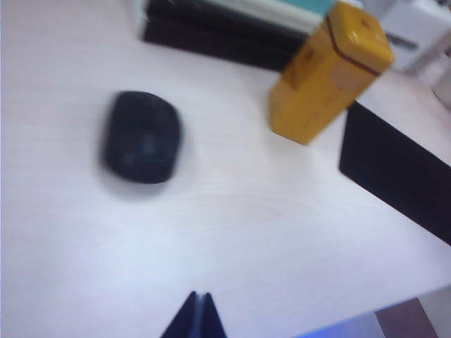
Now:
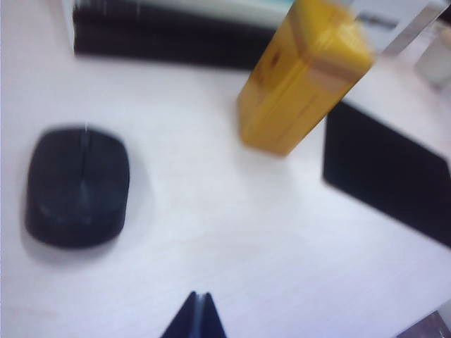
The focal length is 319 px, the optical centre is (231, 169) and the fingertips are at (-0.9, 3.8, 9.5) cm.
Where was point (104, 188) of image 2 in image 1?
[164, 139]
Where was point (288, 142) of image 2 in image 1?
[311, 130]
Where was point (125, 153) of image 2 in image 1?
[179, 118]
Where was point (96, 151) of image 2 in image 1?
[159, 112]
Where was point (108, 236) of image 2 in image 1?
[161, 179]
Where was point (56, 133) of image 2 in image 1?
[132, 93]
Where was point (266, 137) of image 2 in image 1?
[293, 124]
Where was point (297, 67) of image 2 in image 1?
[327, 63]
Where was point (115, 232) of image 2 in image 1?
[166, 177]
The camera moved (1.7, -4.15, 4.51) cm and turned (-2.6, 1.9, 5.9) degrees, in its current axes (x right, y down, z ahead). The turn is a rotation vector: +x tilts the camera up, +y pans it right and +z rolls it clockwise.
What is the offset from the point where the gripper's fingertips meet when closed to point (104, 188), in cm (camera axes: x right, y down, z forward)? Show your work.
Same point in image 1: (164, 139)
Lens distortion: small
Without the rotation = (164, 139) rotated by (2.6, -1.9, -5.9) degrees = (149, 132)
Disparity in y = 132 - 188 = -56 px
Pixels from centre = 132 - 169 = -37 px
Depth = (focal length * move down - pixels from centre * move ahead) / disparity = (319 * (-4.15) - (-37) * 4.51) / (-56) = (-1323.85 - (-166.87)) / (-56) = -1156.98 / (-56) = 20.7 cm
Right of the camera = (x - centre x) * depth / focal length = (104 - 231) * 20.7 / 319 = -8.2 cm
Down from the camera = (y - centre y) * depth / focal length = (188 - 169) * 20.7 / 319 = 1.2 cm
Offset = (right, down, depth) - fingertips = (-8.2, 1.2, 20.7) - (-0.9, 3.8, 9.5) = (-7.3, -2.6, 11.2) cm
Would the fingertips close on that exact spot? no
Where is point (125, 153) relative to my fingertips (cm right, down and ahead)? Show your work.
Same point in image 1: (179, 118)
Lens distortion: small
Without the rotation = (179, 118) rotated by (2.6, -1.9, -5.9) degrees = (162, 109)
Disparity in y = 109 - 153 = -44 px
Pixels from centre = 109 - 169 = -60 px
Depth = (focal length * move down - pixels from centre * move ahead) / disparity = (319 * (-4.15) - (-60) * 4.51) / (-44) = (-1323.85 - (-270.6)) / (-44) = -1053.25 / (-44) = 23.9 cm
Right of the camera = (x - centre x) * depth / focal length = (125 - 231) * 23.9 / 319 = -7.9 cm
Down from the camera = (y - centre y) * depth / focal length = (153 - 169) * 23.9 / 319 = -1.2 cm
Offset = (right, down, depth) - fingertips = (-7.9, -1.2, 23.9) - (-0.9, 3.8, 9.5) = (-7.0, -5.0, 14.4) cm
Would the fingertips close on that exact spot? no
